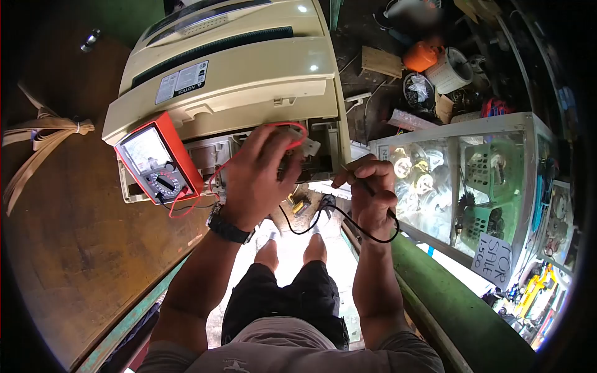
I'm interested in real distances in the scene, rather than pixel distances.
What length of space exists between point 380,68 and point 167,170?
1.24m

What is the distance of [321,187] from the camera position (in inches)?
47.59

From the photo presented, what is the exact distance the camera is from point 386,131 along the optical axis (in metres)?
1.22

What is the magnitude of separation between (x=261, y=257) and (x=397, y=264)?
25.03 inches

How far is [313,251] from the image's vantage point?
90.0 cm

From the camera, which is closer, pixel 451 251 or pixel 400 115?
pixel 451 251

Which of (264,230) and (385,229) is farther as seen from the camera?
(264,230)

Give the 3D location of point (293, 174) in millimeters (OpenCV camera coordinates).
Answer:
(1, -13, 269)

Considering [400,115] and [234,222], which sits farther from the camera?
[400,115]

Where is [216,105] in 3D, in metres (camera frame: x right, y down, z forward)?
(-0.116, -0.118, 0.256)

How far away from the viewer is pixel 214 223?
25.2 cm

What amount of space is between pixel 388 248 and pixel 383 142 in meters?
0.81

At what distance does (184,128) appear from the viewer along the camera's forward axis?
0.28 metres

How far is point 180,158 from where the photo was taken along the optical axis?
26.8 centimetres

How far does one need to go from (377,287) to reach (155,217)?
0.76 metres

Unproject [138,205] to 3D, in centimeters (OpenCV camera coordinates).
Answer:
(-55.6, 7.8, 52.0)

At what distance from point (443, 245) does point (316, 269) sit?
0.49 m

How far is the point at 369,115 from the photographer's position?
3.645 feet

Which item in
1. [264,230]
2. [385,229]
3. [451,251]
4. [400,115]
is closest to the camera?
[385,229]

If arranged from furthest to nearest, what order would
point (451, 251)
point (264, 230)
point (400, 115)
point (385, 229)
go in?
point (264, 230)
point (400, 115)
point (451, 251)
point (385, 229)

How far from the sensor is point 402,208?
0.93m

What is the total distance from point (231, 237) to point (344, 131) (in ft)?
0.78

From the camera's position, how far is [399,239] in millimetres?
752
